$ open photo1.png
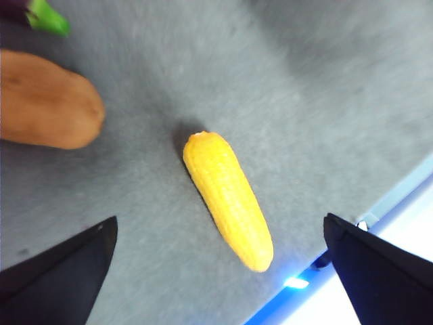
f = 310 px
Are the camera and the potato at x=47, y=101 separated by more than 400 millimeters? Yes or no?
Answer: No.
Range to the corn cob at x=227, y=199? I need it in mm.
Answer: 255
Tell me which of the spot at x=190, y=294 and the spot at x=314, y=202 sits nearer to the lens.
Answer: spot at x=190, y=294
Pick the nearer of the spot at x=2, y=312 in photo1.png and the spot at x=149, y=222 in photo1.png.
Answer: spot at x=2, y=312 in photo1.png
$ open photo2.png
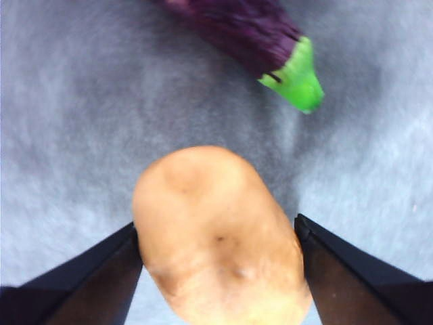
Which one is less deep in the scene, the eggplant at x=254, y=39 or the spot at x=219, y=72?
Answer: eggplant at x=254, y=39
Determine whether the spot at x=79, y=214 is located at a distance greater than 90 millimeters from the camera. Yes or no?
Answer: Yes.
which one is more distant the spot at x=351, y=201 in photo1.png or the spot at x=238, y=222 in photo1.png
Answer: spot at x=351, y=201 in photo1.png
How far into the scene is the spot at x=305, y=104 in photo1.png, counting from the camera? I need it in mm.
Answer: 356
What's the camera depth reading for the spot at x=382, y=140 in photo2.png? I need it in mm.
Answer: 158
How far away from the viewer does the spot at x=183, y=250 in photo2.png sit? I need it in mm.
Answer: 104
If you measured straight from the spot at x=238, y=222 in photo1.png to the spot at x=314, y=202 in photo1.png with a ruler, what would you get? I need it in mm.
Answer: 118
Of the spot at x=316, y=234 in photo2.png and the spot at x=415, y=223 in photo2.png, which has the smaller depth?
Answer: spot at x=316, y=234 in photo2.png
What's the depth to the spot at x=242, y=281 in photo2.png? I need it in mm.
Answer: 105
